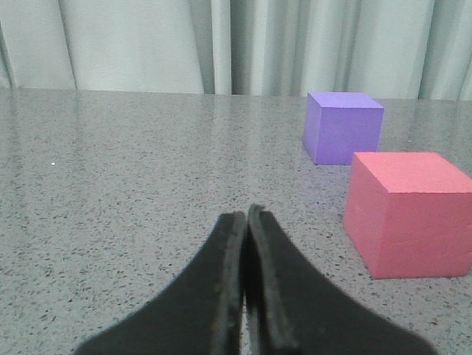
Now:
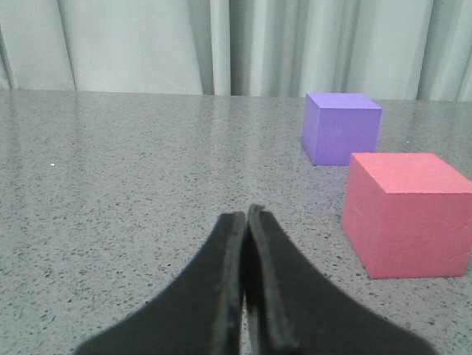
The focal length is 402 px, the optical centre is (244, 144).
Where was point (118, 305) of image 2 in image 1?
[119, 305]
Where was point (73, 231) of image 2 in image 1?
[74, 230]
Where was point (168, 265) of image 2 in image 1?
[170, 265]
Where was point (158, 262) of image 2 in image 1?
[159, 261]
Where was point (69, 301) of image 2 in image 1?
[70, 300]
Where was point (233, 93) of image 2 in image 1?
[234, 92]
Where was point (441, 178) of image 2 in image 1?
[445, 177]
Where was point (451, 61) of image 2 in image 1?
[452, 60]
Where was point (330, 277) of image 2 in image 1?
[333, 277]
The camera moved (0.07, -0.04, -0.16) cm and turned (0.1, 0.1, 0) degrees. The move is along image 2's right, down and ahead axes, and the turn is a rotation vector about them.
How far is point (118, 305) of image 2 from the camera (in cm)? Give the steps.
Match in image 1: (119, 305)
Lens distortion: small
Corrected for the turn = (119, 305) rotated by (-0.1, -0.1, 0) degrees = (118, 306)
Parallax in y = 306 - 305 = 1 px, too small to triangulate
Estimated depth ≈ 21.8 cm
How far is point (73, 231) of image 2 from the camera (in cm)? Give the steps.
Match in image 1: (74, 230)
Lens distortion: small
Corrected for the turn = (74, 230) rotated by (-0.1, -0.1, 0) degrees = (73, 231)
Parallax in x = 73 - 73 = 0 px, too small to triangulate
Estimated depth ≈ 28.2 cm
